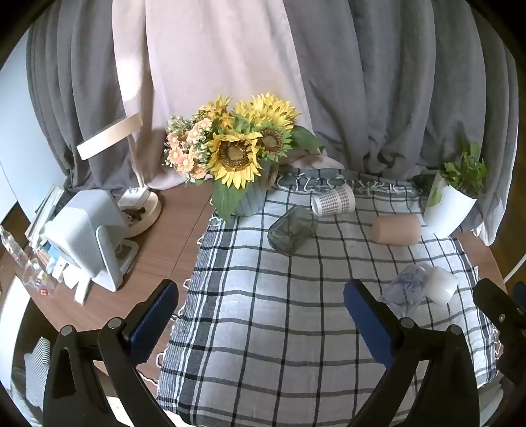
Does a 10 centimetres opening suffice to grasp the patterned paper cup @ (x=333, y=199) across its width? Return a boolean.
True
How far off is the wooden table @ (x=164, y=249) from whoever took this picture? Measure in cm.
43.2 centimetres
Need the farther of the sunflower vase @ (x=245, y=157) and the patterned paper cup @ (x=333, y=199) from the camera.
The patterned paper cup
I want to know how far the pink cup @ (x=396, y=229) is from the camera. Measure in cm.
36.0 centimetres
